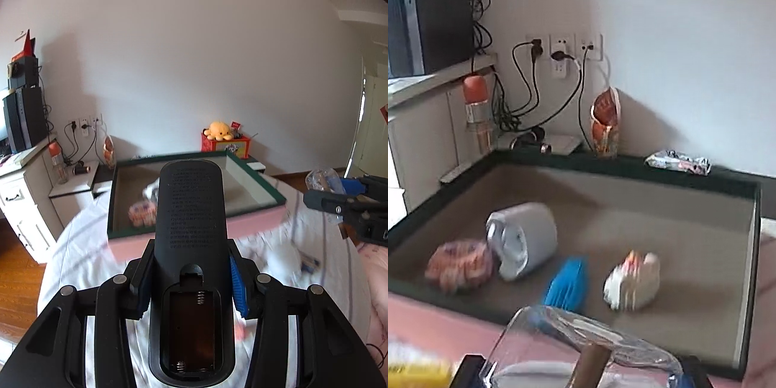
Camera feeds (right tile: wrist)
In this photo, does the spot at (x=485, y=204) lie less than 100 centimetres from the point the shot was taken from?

yes

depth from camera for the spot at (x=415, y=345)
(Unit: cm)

29.4

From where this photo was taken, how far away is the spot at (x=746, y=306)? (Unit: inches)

10.5

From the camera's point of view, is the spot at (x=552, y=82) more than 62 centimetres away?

yes

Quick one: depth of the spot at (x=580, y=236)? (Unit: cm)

41.7

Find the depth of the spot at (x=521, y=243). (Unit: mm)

359

